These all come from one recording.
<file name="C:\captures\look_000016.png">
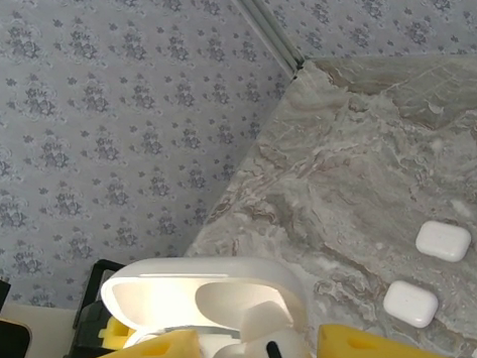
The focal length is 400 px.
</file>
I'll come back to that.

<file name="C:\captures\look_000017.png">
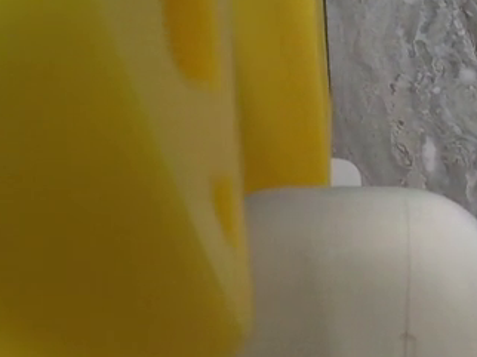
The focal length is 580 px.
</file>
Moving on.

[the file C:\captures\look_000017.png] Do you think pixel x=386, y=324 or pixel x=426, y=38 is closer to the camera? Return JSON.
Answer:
{"estimate": "pixel x=386, y=324"}
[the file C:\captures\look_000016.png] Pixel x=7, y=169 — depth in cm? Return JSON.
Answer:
{"estimate_cm": 61.7}
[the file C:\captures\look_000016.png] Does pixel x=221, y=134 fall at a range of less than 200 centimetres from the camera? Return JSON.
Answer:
{"estimate": true}
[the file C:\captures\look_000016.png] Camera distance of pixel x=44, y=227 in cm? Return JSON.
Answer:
{"estimate_cm": 66.5}
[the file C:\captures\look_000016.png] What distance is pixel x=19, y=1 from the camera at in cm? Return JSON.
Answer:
{"estimate_cm": 58.9}
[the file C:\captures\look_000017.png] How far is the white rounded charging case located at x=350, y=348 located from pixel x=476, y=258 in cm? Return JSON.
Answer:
{"estimate_cm": 2.0}
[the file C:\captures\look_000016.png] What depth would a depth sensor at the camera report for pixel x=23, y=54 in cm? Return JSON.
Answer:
{"estimate_cm": 60.4}
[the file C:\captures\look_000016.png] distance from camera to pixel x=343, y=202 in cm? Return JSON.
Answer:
{"estimate_cm": 60.7}
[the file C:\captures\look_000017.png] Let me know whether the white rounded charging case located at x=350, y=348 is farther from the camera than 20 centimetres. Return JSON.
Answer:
{"estimate": false}
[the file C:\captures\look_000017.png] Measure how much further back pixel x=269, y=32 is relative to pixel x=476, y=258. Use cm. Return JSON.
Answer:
{"estimate_cm": 3.1}
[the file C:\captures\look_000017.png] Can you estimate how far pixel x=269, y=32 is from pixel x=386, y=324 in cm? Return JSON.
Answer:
{"estimate_cm": 5.6}
